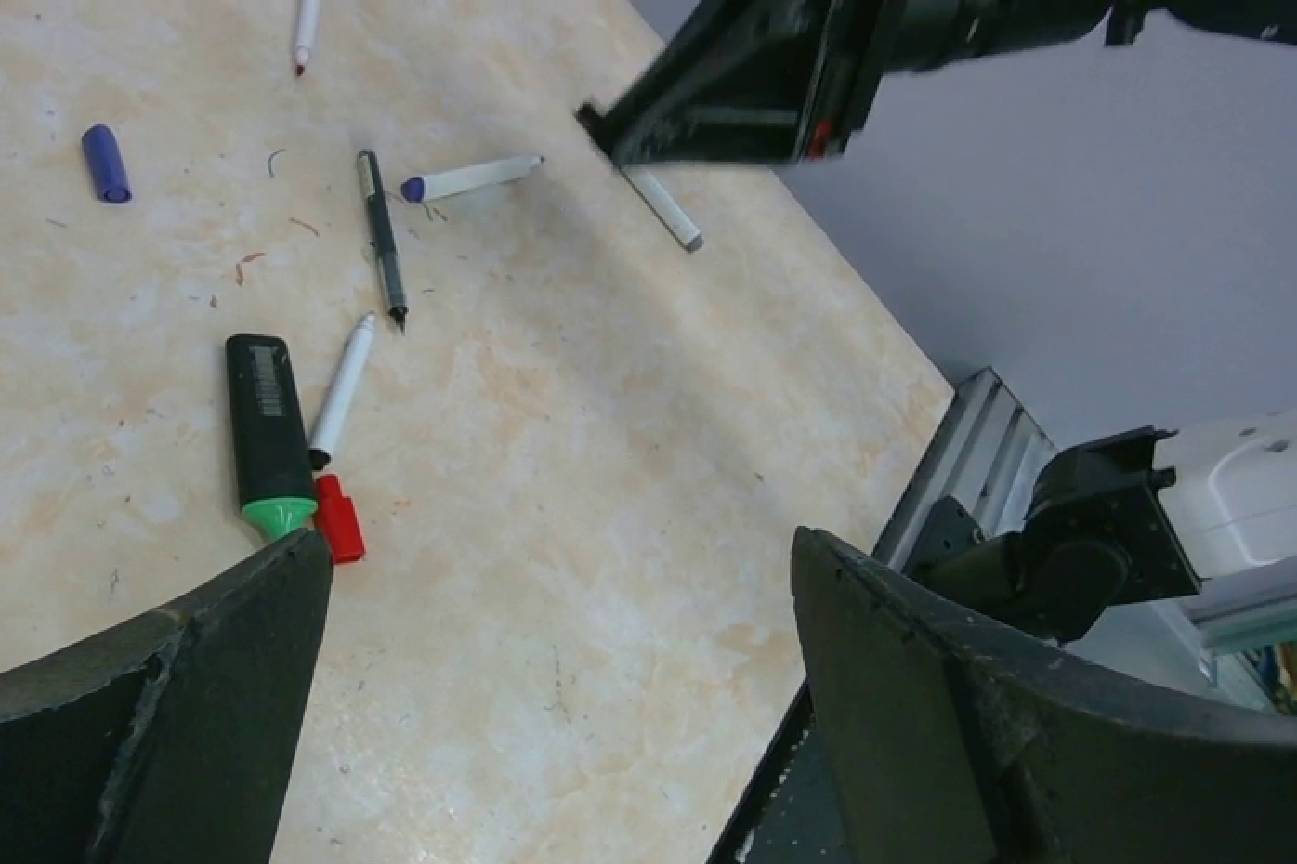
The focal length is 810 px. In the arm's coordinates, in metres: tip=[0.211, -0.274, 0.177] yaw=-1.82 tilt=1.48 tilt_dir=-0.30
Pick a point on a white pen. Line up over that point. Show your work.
White pen: at (428, 186)
Going straight down, the gripper lands at: (311, 747)
Error right in the image ≈ 0.007 m
Error up in the image ≈ 0.277 m
Image right, in the arm's axes = (cos(yaw), sin(yaw)) = (cos(-1.82), sin(-1.82)) = (-0.247, -0.969)
Image up, in the arm's axes = (-sin(yaw), cos(yaw)) = (0.969, -0.247)
Move = error right × image right + error up × image up = 0.007 × (-0.247, -0.969) + 0.277 × (0.969, -0.247) = (0.267, -0.075) m
Goal = tip + move = (0.211, -0.274) + (0.267, -0.075) = (0.478, -0.349) m
Length of the move = √(0.267² + (-0.075)²) = 0.277 m
Already lined up (within 0.02 m)? 0.277 ≥ 0.02, so no
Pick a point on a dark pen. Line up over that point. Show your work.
Dark pen: at (385, 246)
Going straight down, the gripper lands at: (311, 747)
Error right in the image ≈ -0.008 m (as if seen from straight overhead; perspective puts the point's pixel right of the landing spot)
Error up in the image ≈ 0.226 m
Image right, in the arm's axes = (cos(yaw), sin(yaw)) = (cos(-1.82), sin(-1.82)) = (-0.247, -0.969)
Image up, in the arm's axes = (-sin(yaw), cos(yaw)) = (0.969, -0.247)
Move = error right × image right + error up × image up = -0.008 × (-0.247, -0.969) + 0.226 × (0.969, -0.247) = (0.221, -0.048) m
Goal = tip + move = (0.211, -0.274) + (0.221, -0.048) = (0.432, -0.322) m
Length of the move = √(0.221² + (-0.048)²) = 0.226 m
Already lined up (within 0.02 m)? 0.226 ≥ 0.02, so no
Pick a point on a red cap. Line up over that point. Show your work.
Red cap: at (335, 510)
Going straight down, the gripper lands at: (311, 747)
Error right in the image ≈ -0.010 m (as if seen from straight overhead; perspective puts the point's pixel right of the landing spot)
Error up in the image ≈ 0.082 m
Image right, in the arm's axes = (cos(yaw), sin(yaw)) = (cos(-1.82), sin(-1.82)) = (-0.247, -0.969)
Image up, in the arm's axes = (-sin(yaw), cos(yaw)) = (0.969, -0.247)
Move = error right × image right + error up × image up = -0.010 × (-0.247, -0.969) + 0.082 × (0.969, -0.247) = (0.082, -0.011) m
Goal = tip + move = (0.211, -0.274) + (0.082, -0.011) = (0.293, -0.285) m
Length of the move = √(0.082² + (-0.011)²) = 0.083 m
Already lined up (within 0.02 m)? 0.083 ≥ 0.02, so no
